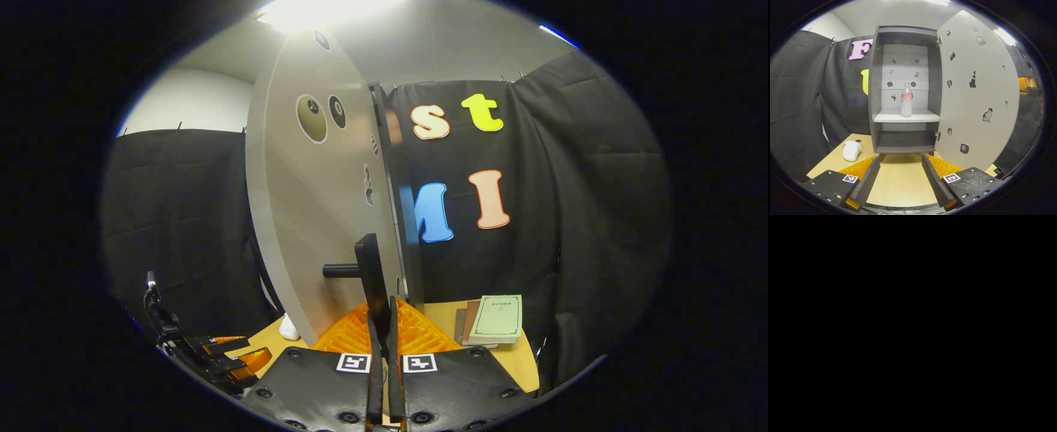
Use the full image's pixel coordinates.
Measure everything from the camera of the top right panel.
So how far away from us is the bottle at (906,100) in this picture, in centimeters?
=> About 51.9 cm.
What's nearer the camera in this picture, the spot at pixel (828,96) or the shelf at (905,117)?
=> The closer one is the shelf at (905,117).
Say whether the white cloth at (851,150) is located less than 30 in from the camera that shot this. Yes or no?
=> Yes
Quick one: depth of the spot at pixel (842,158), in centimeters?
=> 44.2 cm or so.
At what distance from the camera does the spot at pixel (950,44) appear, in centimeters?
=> Somewhere near 32.7 cm.
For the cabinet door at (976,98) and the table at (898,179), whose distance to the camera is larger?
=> The farther one is the table.
